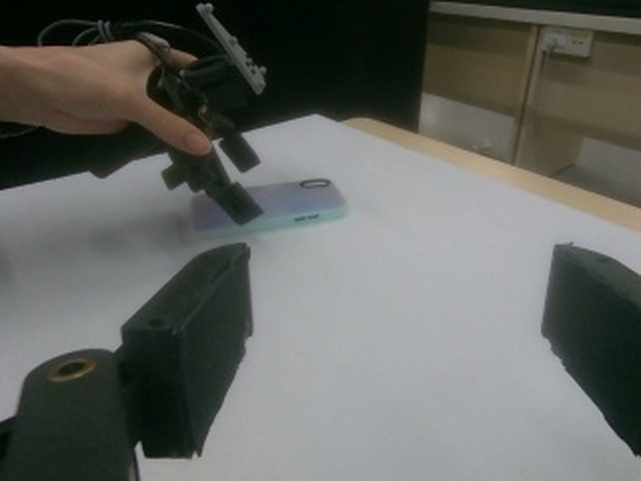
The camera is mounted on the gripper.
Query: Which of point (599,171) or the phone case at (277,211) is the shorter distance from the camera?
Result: The phone case at (277,211)
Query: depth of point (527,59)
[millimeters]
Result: 1532 millimetres
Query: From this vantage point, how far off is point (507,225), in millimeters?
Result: 394 millimetres
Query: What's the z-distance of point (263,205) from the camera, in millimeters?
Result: 439 millimetres
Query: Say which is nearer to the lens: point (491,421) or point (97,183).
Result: Point (491,421)
